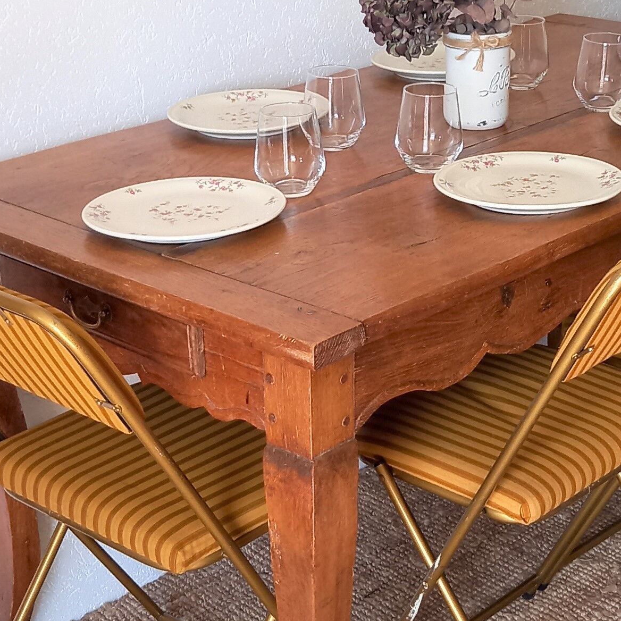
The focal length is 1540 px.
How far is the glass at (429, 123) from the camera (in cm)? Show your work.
Edge pixels: (428, 83), (428, 173)
True span ≈ 12.1 cm
Span in pixels = 173 - 83 = 90 px
Distance from the camera = focal length · true span / span in pixels = 1540 · 12.1 / 90 = 207.0 cm
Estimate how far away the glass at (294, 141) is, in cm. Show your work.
Edge pixels: (289, 100), (289, 198)
True span ≈ 12.7 cm
Span in pixels = 198 - 100 = 98 px
Distance from the camera = focal length · true span / span in pixels = 1540 · 12.7 / 98 = 199.6 cm
